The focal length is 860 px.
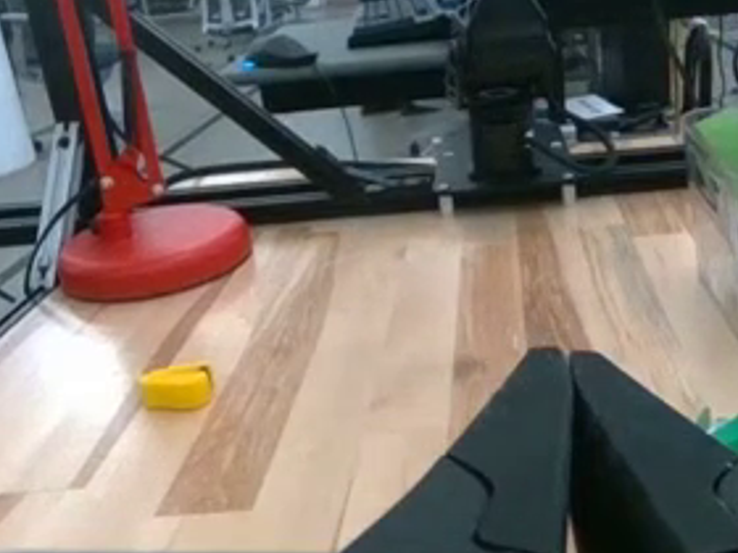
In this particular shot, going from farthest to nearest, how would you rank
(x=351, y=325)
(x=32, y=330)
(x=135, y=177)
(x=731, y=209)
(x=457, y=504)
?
(x=135, y=177)
(x=32, y=330)
(x=351, y=325)
(x=731, y=209)
(x=457, y=504)

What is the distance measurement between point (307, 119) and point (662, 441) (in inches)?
45.85

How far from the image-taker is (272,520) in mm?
395

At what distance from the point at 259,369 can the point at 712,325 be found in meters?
0.27

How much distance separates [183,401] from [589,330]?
9.40 inches

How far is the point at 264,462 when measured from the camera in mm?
439

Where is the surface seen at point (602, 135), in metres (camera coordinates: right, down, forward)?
(0.229, -0.138, 0.814)

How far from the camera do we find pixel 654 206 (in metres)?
0.69

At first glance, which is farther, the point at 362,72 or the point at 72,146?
the point at 362,72

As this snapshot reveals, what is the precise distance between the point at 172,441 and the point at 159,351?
11.3 centimetres

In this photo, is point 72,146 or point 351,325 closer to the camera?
point 351,325

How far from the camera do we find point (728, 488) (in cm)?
6.6

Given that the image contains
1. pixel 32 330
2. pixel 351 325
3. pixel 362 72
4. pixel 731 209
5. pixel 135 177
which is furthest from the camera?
pixel 362 72

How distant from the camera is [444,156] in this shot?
2.708ft

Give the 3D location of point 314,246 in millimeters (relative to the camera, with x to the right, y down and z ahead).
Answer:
(-41, -25, 718)

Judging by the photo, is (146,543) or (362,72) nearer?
(146,543)

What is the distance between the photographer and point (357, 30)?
4.373ft

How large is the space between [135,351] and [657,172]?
0.46 meters

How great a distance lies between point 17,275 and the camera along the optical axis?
76.9 cm

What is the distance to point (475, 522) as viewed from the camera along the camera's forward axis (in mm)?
63

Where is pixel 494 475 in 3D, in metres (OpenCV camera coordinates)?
(0.010, 0.016, 0.071)

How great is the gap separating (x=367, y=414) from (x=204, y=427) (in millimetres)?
88

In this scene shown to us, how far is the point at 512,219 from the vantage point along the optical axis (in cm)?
71.3
